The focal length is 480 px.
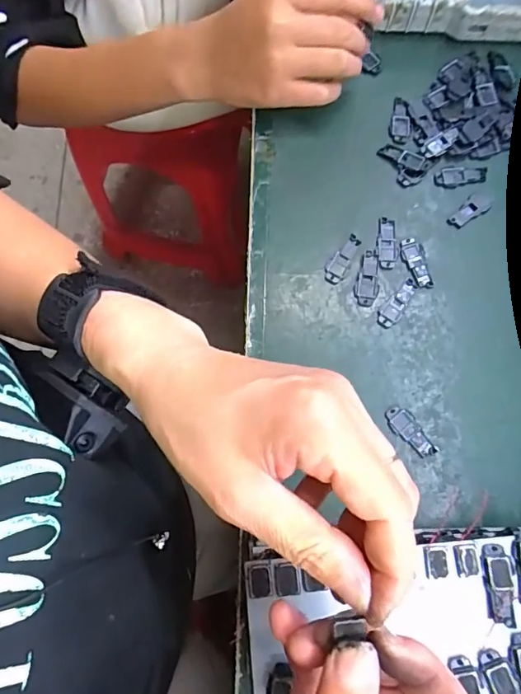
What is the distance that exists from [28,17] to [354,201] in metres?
0.360

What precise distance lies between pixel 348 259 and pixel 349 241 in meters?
0.014

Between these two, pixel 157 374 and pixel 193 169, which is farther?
pixel 193 169

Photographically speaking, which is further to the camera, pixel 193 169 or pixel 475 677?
pixel 193 169

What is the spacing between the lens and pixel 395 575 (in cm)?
16.3

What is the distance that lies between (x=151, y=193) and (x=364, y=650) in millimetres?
1133

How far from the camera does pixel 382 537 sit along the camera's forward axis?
16.3 cm

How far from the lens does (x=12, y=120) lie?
50.4cm

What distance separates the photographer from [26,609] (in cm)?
17.9

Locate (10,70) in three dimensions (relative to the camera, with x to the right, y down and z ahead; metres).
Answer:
(-0.227, -0.251, 0.435)

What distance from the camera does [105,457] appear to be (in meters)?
0.244

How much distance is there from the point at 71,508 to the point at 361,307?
9.07 inches

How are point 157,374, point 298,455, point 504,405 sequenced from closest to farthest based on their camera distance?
point 298,455, point 157,374, point 504,405

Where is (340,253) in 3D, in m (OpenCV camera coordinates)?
(0.059, -0.069, 0.353)

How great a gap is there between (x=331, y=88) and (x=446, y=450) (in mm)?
270

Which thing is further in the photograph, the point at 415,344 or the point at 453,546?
the point at 415,344

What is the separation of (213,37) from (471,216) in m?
0.228

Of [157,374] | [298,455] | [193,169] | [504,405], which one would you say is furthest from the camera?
[193,169]

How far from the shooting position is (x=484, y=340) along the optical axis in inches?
13.34

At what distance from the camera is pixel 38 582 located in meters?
0.185

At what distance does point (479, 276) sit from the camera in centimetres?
35.2

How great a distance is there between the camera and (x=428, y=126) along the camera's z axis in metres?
0.378

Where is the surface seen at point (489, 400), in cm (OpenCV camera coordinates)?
(15.7, 3.7, 32.9)
